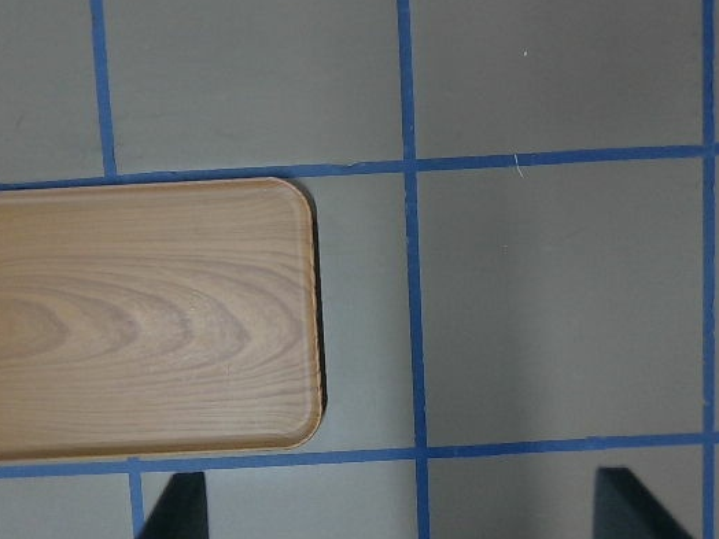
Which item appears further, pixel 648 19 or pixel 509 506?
pixel 509 506

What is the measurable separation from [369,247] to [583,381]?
0.697ft

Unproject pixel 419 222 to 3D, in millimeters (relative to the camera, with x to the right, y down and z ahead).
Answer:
(49, -38, 521)

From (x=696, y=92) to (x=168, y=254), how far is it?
44.9cm

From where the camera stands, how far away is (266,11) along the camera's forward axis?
0.50 m

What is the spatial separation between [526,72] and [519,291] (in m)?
0.18

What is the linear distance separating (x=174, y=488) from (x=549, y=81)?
0.46 metres

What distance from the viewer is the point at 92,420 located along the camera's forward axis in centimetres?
53.4

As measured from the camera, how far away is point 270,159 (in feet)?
1.69

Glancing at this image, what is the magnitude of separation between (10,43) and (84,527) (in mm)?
408

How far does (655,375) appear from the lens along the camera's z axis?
53.8 cm

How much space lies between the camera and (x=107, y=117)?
20.00 inches

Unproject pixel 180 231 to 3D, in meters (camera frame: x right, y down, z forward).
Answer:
(-0.147, -0.032, 0.517)

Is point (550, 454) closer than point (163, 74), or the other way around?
point (163, 74)

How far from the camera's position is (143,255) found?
0.52 m

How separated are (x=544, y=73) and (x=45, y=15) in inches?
15.85

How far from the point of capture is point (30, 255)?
0.52 metres

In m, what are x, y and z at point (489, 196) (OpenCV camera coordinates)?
(0.106, -0.060, 0.520)

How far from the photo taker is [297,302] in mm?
524

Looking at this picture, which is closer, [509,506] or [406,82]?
[406,82]

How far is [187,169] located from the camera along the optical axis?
513 millimetres
